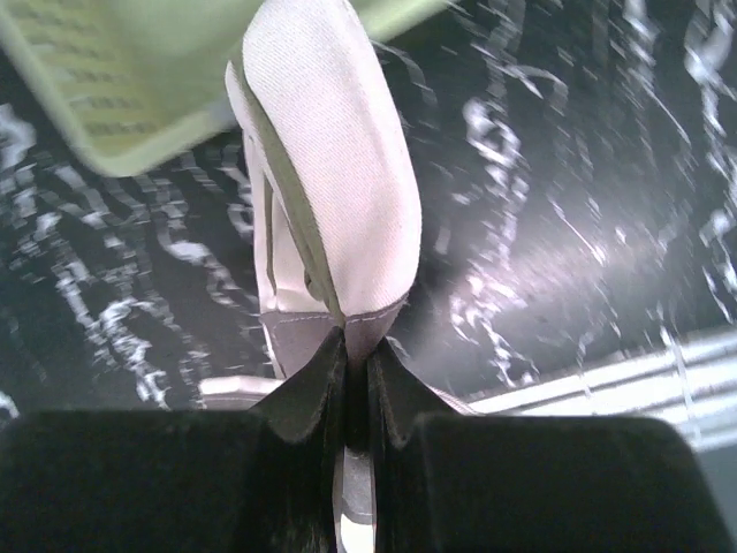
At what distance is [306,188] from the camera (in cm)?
11.5

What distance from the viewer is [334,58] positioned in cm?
10.3

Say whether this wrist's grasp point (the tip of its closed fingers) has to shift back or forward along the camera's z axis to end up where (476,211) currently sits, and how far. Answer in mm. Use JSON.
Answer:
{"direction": "forward", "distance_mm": 149}

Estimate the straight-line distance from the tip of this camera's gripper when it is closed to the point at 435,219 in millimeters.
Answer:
172

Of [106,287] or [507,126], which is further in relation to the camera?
[106,287]

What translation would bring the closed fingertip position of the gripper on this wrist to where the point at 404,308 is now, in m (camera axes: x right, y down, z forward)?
(0.033, 0.001, 0.174)

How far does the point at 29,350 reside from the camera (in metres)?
0.354

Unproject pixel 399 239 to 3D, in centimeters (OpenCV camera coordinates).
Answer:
(1.1, -1.1, 12.5)

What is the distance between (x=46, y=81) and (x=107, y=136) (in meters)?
0.033

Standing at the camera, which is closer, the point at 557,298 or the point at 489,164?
the point at 489,164

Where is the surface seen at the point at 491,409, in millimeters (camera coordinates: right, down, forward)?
(101, 99, 347)

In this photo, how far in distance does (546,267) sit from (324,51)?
0.821 ft

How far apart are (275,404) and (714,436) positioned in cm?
39.9

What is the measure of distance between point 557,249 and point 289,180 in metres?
0.242

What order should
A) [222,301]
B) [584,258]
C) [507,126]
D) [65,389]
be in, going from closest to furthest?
1. [507,126]
2. [584,258]
3. [222,301]
4. [65,389]

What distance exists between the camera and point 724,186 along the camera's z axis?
28.4 centimetres

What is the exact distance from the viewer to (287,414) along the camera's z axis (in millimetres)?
78

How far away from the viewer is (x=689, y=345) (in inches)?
12.63

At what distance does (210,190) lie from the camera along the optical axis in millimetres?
304

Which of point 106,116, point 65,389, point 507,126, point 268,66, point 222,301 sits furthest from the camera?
point 65,389

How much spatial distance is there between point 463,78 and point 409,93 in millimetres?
34

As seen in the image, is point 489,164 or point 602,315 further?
point 602,315

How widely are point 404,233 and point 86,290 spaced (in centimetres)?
30.1

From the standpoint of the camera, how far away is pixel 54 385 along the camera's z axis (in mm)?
363

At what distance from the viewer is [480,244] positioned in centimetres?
30.5

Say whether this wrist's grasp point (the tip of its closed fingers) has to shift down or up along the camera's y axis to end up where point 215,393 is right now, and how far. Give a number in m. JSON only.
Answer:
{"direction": "down", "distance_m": 0.070}

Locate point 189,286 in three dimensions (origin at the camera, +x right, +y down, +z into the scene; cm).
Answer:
(-12.4, 0.4, 32.8)
